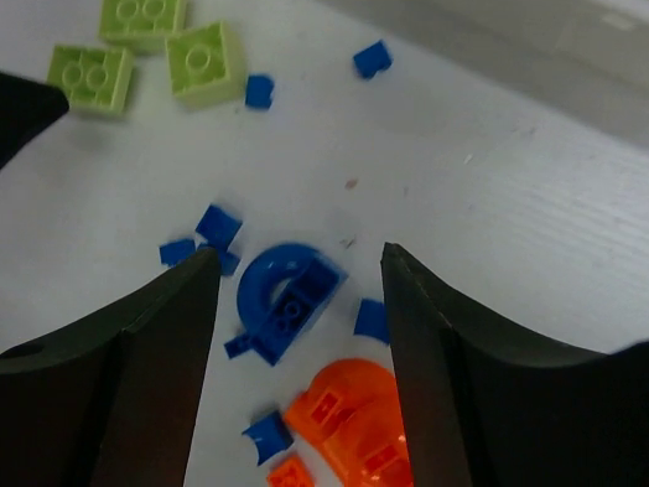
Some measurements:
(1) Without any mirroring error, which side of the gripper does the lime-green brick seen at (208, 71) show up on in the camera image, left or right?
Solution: left
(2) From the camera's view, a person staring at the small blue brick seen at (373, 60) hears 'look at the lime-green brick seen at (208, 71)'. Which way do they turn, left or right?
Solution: left
